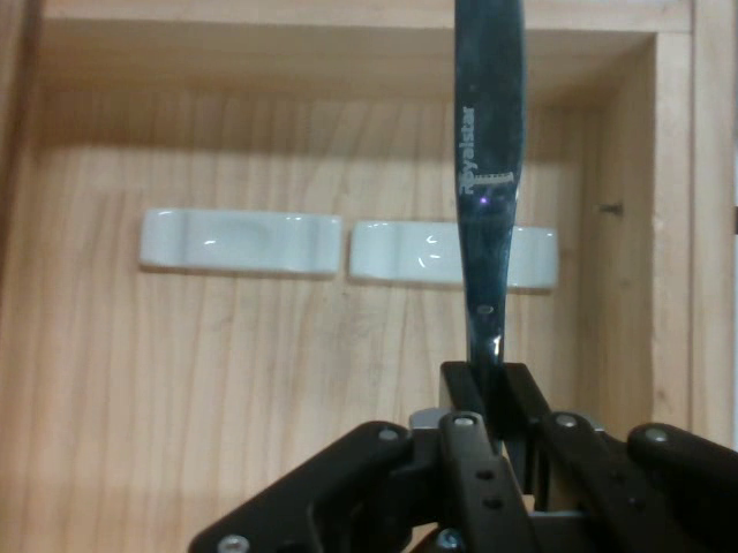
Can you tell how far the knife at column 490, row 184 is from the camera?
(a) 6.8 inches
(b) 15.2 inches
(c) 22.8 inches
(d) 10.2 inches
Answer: (a)
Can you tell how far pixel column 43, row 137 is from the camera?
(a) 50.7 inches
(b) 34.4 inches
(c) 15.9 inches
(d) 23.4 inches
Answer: (c)
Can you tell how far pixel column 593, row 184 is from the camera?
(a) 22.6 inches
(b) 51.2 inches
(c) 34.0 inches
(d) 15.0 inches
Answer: (d)
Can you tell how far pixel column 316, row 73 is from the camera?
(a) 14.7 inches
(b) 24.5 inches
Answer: (a)
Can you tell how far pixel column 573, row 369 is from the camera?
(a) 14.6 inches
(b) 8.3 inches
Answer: (a)
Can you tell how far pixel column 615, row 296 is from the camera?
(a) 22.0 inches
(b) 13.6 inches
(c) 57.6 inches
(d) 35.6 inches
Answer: (b)
